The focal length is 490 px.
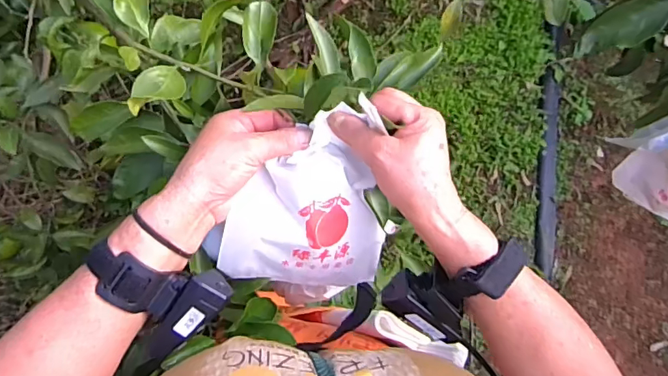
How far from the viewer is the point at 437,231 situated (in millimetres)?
365

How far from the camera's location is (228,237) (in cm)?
41.1

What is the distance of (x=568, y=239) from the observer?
57.58 inches

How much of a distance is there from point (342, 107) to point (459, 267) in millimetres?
151

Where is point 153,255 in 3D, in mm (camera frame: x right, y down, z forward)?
(-130, 49, 354)

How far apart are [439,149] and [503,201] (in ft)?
3.90

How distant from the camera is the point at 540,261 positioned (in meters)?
1.46

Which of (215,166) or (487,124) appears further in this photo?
(487,124)

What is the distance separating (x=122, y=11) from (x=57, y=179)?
0.37 metres

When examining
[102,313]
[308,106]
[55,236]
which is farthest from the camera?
[55,236]

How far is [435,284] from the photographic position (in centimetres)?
38.6

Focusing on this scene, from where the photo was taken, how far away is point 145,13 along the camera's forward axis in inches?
15.36

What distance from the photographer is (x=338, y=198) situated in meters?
0.40

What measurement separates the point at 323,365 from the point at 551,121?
1.39 meters

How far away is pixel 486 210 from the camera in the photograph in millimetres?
1456

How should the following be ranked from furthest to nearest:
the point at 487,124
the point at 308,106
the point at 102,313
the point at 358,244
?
the point at 487,124 > the point at 358,244 > the point at 308,106 > the point at 102,313

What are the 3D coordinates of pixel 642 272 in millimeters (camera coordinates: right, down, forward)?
(904, 247, 1470)

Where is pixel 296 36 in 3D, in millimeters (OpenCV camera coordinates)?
(-109, -440, 1428)

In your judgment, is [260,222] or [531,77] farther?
[531,77]

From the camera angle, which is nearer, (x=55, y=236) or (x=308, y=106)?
(x=308, y=106)

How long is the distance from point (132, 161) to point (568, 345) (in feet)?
1.40

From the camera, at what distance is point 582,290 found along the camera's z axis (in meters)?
1.44

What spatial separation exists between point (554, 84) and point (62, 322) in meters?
1.55
